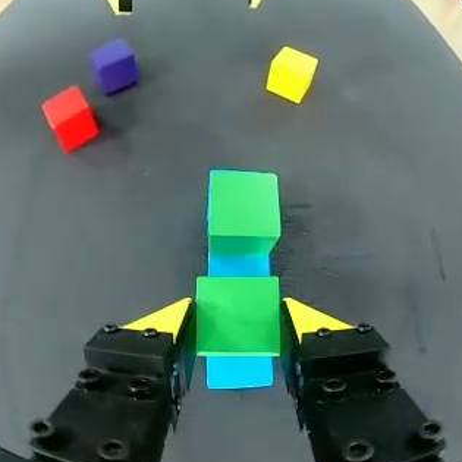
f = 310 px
the yellow cube @ x=292, y=68 width across:
35 millimeters.
farther from lens, the red cube @ x=68, y=112 or the yellow cube @ x=292, y=68:
The yellow cube.
the purple cube @ x=113, y=60 depth estimate:
207 millimeters.
